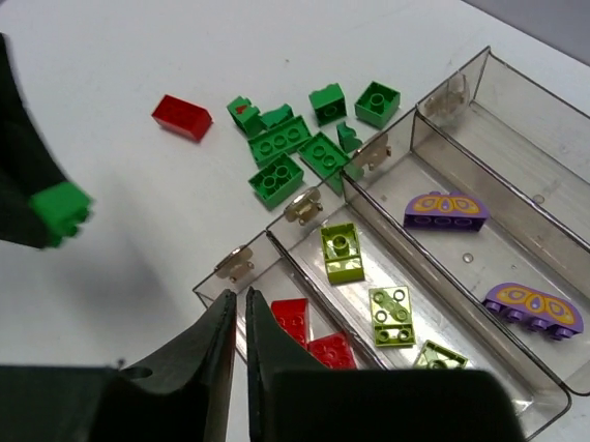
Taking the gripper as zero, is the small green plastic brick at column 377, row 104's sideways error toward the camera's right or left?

right

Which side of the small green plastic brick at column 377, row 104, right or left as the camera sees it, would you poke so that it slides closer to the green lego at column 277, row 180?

right

